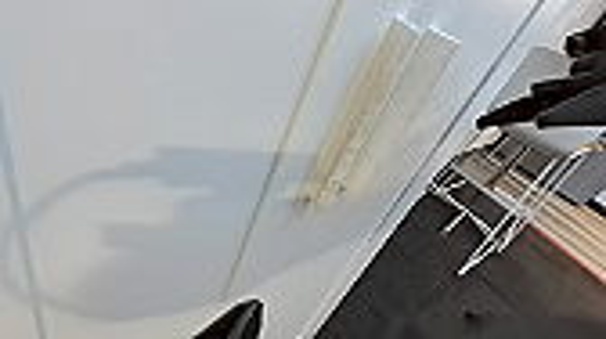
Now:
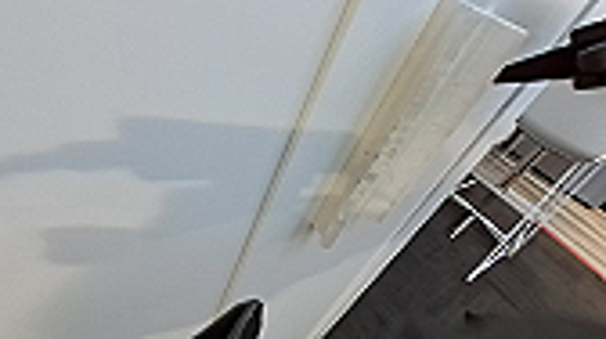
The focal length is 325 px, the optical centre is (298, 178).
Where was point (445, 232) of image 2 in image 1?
[436, 229]
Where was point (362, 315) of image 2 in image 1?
[358, 308]
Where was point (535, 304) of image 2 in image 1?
[524, 296]
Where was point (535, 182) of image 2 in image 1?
[518, 178]
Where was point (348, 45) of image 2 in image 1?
[327, 53]
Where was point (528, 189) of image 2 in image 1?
[512, 185]
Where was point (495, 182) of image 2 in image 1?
[484, 181]
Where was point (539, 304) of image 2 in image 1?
[527, 296]
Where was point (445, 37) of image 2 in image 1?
[397, 47]
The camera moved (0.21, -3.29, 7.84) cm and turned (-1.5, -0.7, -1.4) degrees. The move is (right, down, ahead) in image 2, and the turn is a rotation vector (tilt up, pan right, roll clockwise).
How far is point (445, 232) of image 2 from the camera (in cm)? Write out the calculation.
In image 1: (436, 229)
Lens distortion: small
Corrected for the turn = (436, 229) rotated by (1.5, 0.7, 1.4) degrees = (439, 224)
Shift in y = 224 − 232 = -8 px, too small to triangulate
Depth ≈ 193.8 cm
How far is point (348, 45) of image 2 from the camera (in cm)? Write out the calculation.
In image 1: (327, 53)
Lens distortion: small
Corrected for the turn = (327, 53) rotated by (1.5, 0.7, 1.4) degrees = (335, 44)
Shift in x = 335 − 348 = -13 px
Pixels from centre = 335 − 298 = 37 px
Depth = (focal length × move right − pixels from centre × move ahead) / shift = (325 × 0.21 − 37 × 7.84) / (-13) = (68.25 − 290.08) / (-13) = -221.83 / (-13) = 17.1 cm
